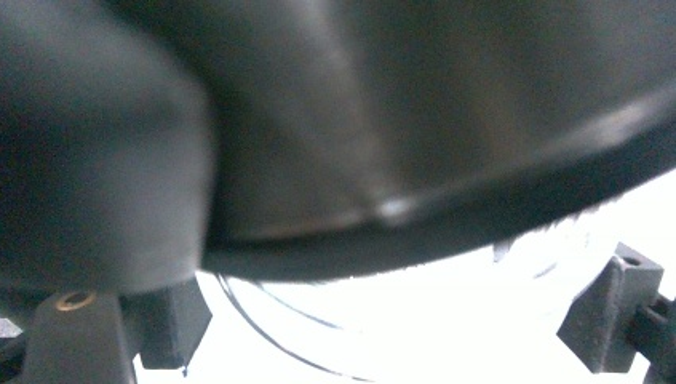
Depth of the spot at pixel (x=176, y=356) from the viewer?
~67 millimetres.

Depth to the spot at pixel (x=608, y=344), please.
~68 millimetres.

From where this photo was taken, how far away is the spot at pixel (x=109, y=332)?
~53 millimetres.

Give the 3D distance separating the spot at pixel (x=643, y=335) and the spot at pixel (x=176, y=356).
~89 millimetres.

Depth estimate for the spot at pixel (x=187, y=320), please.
~70 millimetres.

